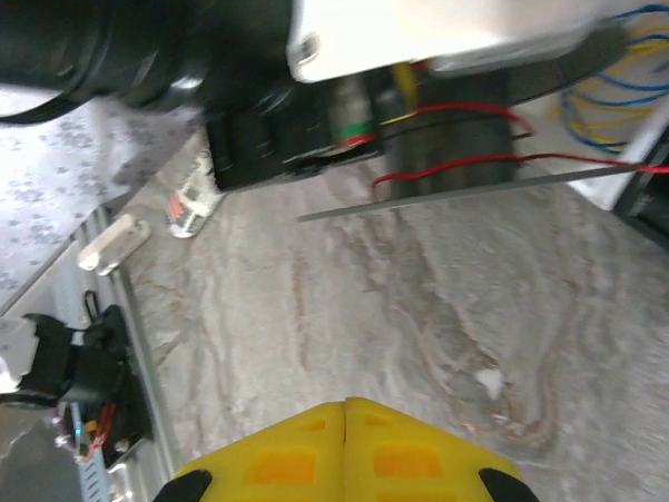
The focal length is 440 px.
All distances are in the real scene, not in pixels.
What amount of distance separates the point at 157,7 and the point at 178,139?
660 mm

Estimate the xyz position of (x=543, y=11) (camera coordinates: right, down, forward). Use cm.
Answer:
(4.8, -5.5, 9.9)

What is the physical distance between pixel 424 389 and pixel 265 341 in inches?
6.77

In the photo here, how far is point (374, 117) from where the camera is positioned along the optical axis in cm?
13.6

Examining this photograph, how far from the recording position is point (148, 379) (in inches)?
19.84

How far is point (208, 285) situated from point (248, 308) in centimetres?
7.5

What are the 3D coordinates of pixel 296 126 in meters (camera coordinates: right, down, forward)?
(-0.012, -0.039, 0.138)

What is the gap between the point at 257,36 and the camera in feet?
0.39

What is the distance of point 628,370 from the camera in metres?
0.28

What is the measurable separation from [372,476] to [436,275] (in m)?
0.32

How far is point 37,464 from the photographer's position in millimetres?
550

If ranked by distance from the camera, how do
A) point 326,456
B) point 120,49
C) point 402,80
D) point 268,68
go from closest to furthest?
1. point 326,456
2. point 120,49
3. point 268,68
4. point 402,80

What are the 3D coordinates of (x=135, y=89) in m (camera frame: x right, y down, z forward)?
(-0.049, -0.039, 0.107)

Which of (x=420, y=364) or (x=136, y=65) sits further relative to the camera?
(x=420, y=364)

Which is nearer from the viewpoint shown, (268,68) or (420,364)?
(268,68)

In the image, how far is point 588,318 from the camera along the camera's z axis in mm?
300

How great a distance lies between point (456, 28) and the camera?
0.10 m

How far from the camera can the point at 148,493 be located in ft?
1.45

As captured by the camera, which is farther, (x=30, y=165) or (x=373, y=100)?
(x=30, y=165)

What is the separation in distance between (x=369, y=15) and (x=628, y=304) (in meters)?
0.28

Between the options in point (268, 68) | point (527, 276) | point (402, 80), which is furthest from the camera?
point (527, 276)

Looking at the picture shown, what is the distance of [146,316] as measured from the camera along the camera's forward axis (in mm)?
548

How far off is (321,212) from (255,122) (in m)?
0.31
